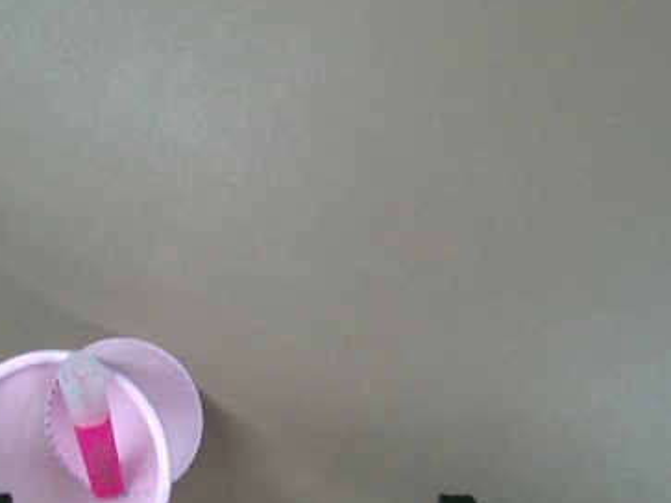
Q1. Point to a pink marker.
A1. x=97, y=442

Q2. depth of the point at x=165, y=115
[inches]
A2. 14.2 in, roughly.

